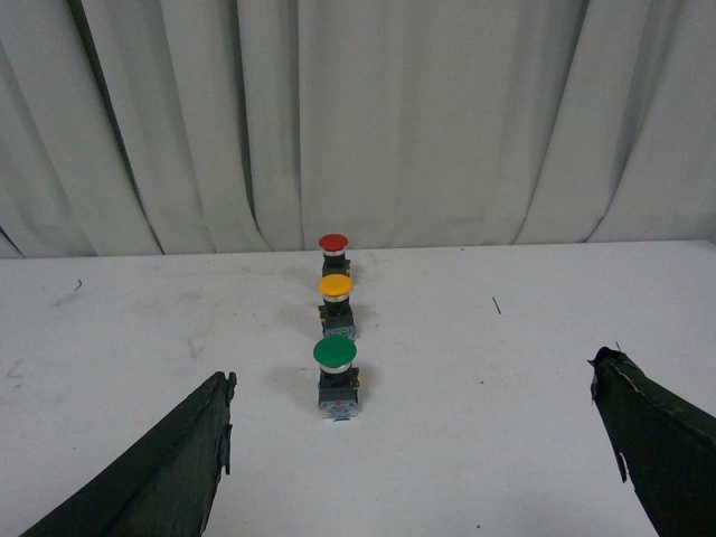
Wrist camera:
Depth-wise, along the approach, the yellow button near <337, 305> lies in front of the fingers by 32.6 centimeters.
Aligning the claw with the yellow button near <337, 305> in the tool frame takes 3.3 centimeters left and 20.3 centimeters down.
